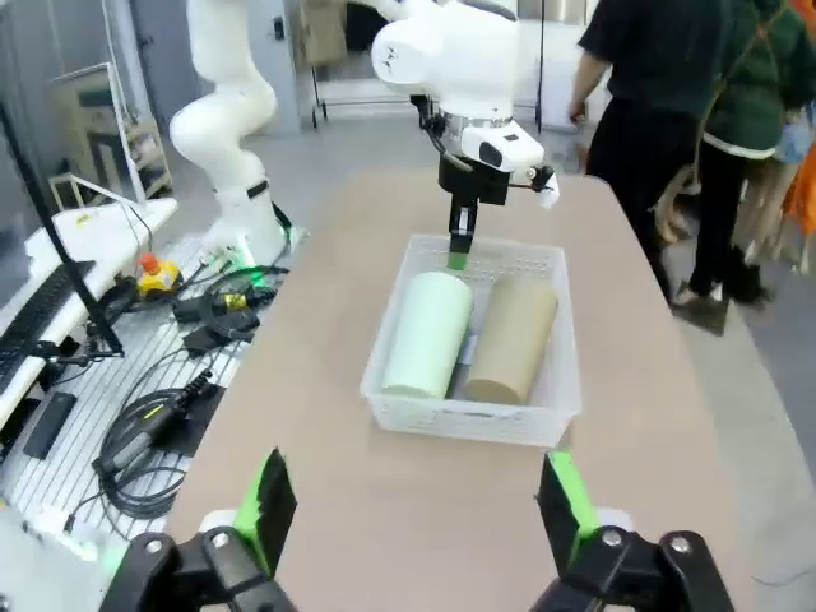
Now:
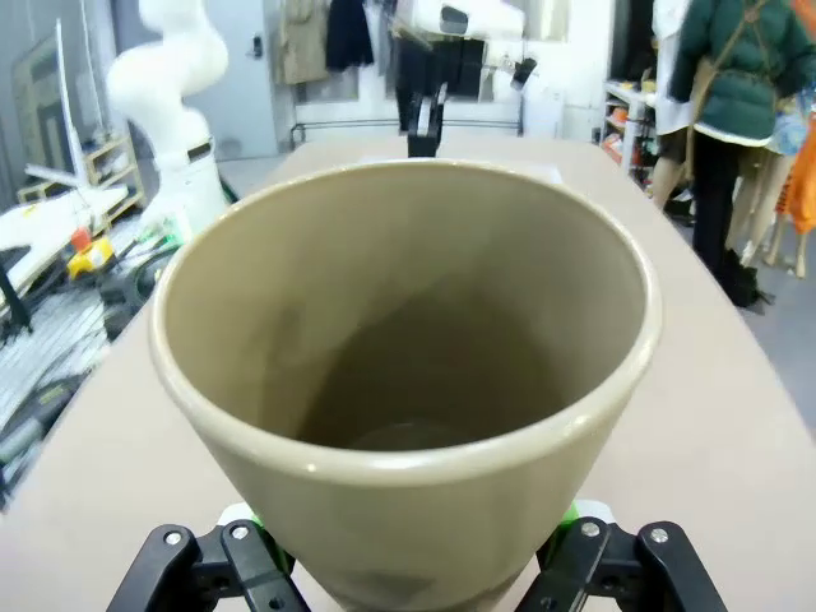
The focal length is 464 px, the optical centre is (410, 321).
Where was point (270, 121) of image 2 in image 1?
[293, 103]
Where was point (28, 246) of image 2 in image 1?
[93, 261]
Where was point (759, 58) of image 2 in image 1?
[769, 71]
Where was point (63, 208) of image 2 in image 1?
[117, 221]
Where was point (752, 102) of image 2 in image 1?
[760, 115]
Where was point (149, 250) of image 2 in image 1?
[218, 273]
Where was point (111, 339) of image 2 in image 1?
[193, 357]
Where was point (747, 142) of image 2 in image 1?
[752, 153]
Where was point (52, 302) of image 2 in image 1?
[127, 319]
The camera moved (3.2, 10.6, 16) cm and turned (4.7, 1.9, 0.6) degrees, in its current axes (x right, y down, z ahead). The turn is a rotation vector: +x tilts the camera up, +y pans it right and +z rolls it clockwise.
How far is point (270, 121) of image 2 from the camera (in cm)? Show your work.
Match in image 1: (293, 103)
Lens distortion: too large to triangulate
Depth ≈ 342.0 cm
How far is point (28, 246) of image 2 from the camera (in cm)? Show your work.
Match in image 1: (93, 261)
Lens distortion: too large to triangulate
Depth ≈ 76.3 cm
